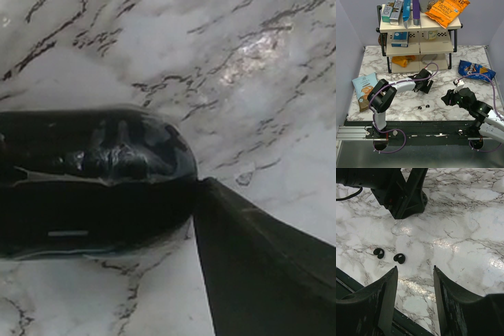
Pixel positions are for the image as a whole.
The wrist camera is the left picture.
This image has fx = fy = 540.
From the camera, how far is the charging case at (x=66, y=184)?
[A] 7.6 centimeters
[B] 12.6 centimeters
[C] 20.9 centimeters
B
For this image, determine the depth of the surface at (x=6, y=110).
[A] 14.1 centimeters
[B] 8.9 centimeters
A
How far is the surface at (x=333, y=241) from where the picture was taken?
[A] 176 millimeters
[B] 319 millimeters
A
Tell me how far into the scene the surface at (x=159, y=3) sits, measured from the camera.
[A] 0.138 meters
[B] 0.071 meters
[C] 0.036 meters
A
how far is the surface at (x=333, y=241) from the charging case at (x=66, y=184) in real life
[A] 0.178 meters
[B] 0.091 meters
B
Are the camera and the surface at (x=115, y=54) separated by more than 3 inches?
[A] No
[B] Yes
B
